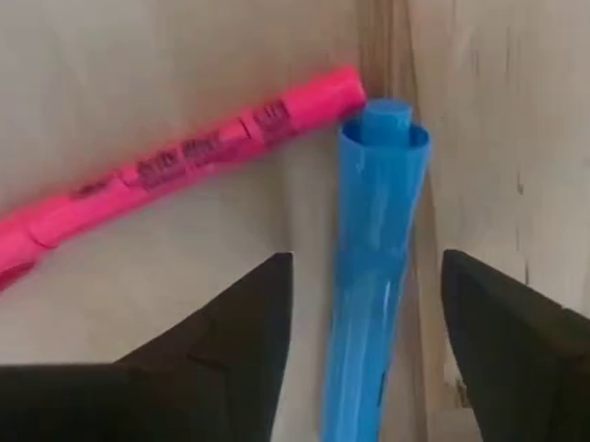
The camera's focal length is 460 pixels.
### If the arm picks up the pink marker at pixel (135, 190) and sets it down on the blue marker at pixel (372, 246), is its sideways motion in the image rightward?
yes

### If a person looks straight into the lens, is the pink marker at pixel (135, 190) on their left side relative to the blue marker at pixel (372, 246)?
no

